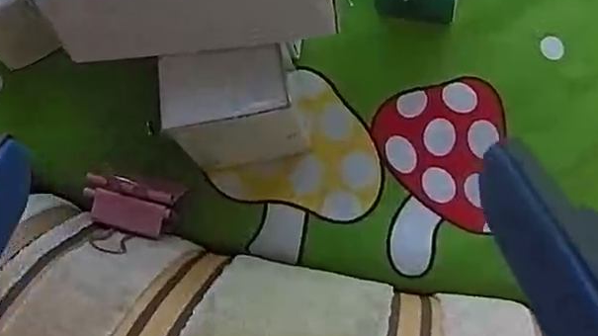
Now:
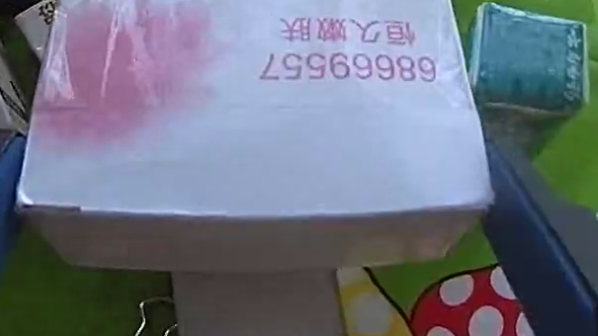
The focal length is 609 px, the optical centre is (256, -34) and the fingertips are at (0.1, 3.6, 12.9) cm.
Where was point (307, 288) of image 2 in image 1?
[256, 66]
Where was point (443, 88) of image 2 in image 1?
out of view
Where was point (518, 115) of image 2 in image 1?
out of view
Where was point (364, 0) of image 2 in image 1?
out of view
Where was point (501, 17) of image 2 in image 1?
out of view
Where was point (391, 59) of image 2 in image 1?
out of view
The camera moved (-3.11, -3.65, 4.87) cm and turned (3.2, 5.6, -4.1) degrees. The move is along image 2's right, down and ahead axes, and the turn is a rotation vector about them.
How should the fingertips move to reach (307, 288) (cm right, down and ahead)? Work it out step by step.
Match in image 1: (256, 66)
Lens distortion: too large to triangulate
Estimated depth ≈ 12.7 cm
Right of the camera ≈ 1.2 cm
Down from the camera ≈ 7.5 cm
From the fingertips = (right, down, depth) - fingertips = (1.2, 7.5, 12.7) - (0.1, 3.6, 12.9) = (1.1, 3.9, -0.2) cm
Between the fingers? no
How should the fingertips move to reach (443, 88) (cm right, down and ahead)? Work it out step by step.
Match in image 1: out of view, so can't triangulate
Estimated depth ≈ 11.0 cm
Right of the camera ≈ 3.5 cm
Down from the camera ≈ 2.3 cm
From the fingertips = (right, down, depth) - fingertips = (3.5, 2.3, 11.0) - (0.1, 3.6, 12.9) = (3.4, -1.3, -1.9) cm
Between the fingers? maybe
